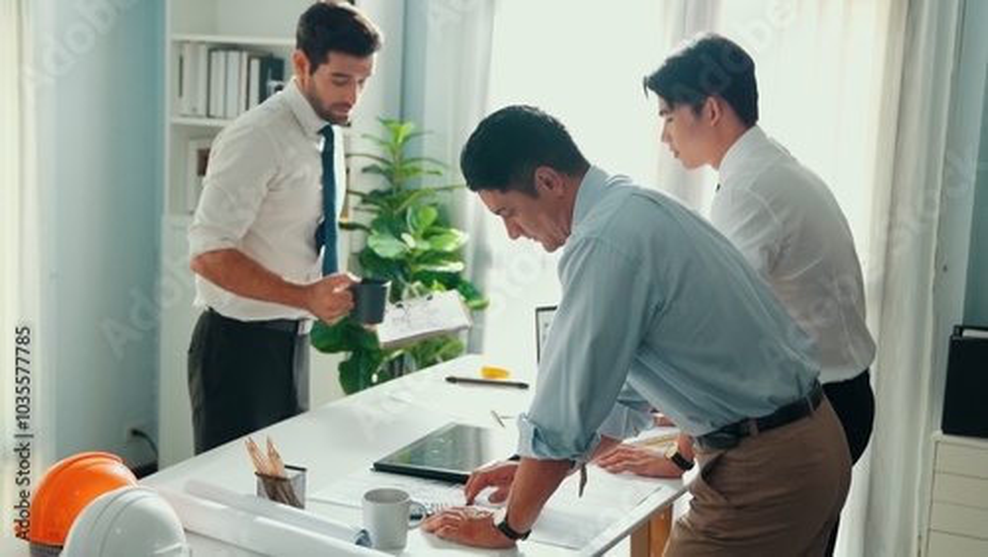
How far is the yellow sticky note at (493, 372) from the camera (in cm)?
296.9
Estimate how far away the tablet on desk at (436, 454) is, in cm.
218.6
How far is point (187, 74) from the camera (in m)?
4.258
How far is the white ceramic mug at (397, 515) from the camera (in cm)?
167.5
